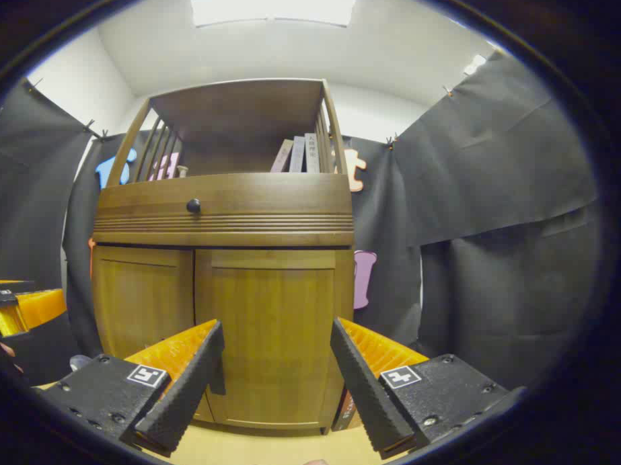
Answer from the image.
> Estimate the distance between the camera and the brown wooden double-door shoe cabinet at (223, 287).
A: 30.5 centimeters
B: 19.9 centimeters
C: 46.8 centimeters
A
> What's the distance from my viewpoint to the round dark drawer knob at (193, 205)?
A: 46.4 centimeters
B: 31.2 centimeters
B
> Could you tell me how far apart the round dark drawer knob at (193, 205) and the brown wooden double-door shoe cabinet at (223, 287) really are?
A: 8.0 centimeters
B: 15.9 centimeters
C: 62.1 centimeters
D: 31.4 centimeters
B
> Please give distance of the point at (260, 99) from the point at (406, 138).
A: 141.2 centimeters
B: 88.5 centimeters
B
